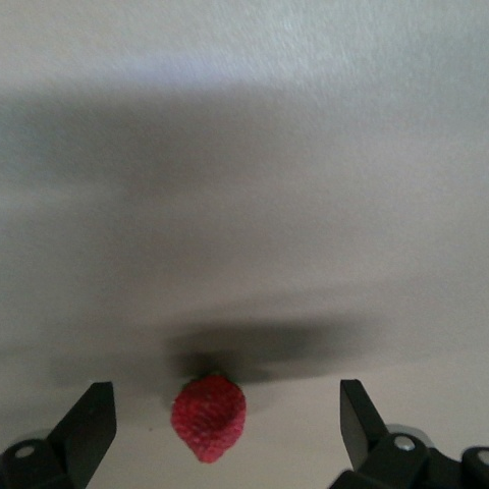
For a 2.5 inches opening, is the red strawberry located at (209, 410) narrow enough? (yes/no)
yes
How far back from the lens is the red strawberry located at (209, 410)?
6.4 inches
